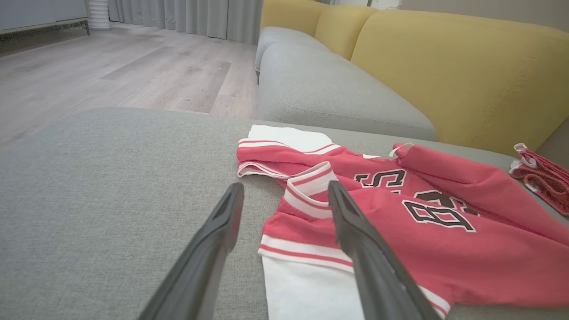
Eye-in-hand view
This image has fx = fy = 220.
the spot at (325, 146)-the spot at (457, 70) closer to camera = the spot at (325, 146)
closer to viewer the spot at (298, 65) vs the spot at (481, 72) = the spot at (481, 72)
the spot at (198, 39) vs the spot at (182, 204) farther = the spot at (198, 39)
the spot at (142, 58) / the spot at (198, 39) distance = 135.6 cm
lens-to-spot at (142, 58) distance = 181.9 cm
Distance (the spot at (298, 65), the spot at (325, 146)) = 70.0 cm
